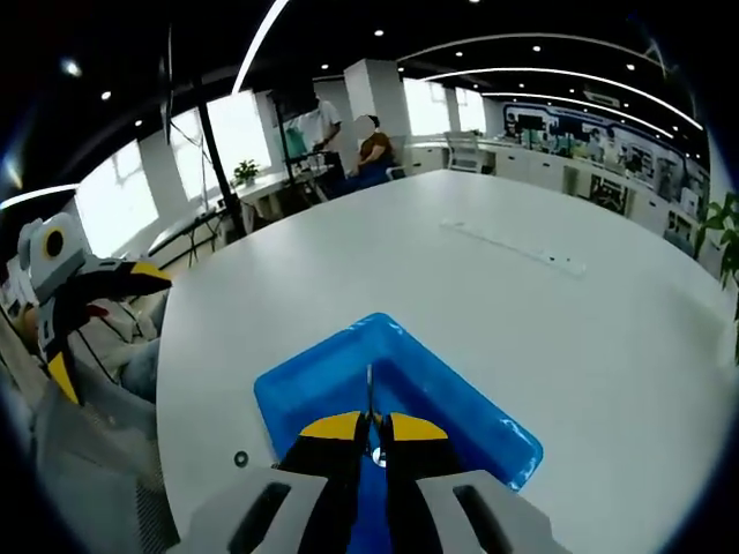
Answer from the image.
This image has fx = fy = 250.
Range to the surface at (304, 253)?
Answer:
45.3 cm
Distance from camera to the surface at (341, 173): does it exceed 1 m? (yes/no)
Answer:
Yes
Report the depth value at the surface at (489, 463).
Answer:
12.4 cm
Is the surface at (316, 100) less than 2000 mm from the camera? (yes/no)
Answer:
Yes
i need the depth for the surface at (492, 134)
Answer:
460.9 cm
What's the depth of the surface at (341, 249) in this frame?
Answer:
43.7 cm
